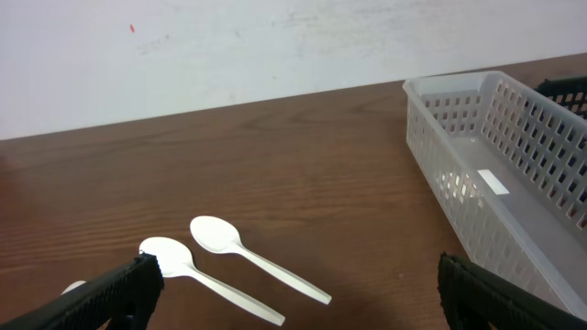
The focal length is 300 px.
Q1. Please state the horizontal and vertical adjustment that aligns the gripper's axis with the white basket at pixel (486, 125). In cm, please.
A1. right by 25.9, then down by 5.5

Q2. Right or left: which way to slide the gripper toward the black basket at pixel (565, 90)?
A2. right

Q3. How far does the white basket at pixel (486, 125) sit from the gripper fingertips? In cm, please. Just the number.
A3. 41.1

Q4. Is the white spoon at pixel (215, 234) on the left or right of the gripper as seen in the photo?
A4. left

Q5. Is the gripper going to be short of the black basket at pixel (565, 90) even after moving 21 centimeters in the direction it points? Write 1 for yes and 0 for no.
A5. 1

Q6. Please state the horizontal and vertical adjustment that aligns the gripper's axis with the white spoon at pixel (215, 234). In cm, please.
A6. left by 8.6, then down by 13.5

